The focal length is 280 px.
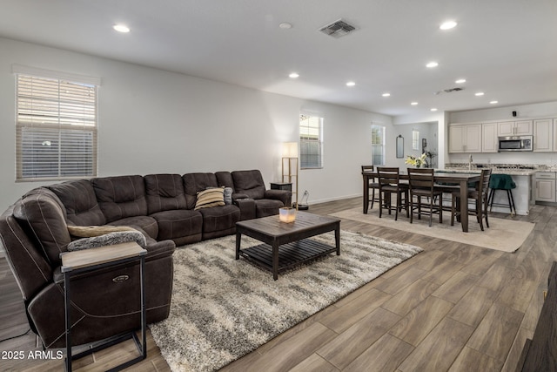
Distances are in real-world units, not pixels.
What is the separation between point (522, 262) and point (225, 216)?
366cm

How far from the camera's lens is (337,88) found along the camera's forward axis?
223 inches

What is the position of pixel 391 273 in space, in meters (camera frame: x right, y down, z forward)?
(1.15, 0.90, 2.84)

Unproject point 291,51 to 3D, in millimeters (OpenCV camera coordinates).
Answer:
(168, -1788, 3699)

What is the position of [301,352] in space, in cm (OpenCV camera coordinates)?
(14, 102, 171)

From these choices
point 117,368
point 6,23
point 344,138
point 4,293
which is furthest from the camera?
point 344,138

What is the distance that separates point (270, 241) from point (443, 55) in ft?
11.4

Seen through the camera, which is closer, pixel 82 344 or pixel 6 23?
pixel 82 344

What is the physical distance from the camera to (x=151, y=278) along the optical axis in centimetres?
191

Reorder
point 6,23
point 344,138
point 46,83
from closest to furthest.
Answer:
1. point 6,23
2. point 46,83
3. point 344,138

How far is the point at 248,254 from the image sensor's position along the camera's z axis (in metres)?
3.04

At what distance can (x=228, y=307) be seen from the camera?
2.17 metres

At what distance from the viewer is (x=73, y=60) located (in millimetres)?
3750

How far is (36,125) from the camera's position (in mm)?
3543

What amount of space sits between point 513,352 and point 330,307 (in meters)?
1.15

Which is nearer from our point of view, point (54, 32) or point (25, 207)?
point (25, 207)

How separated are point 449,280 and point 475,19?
8.63ft

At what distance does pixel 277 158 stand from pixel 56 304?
16.3 feet

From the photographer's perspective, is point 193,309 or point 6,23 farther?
point 6,23

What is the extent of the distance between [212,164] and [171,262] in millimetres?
3355

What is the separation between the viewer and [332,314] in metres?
2.12

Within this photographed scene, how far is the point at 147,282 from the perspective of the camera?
6.21 feet

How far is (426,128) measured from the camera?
451 inches
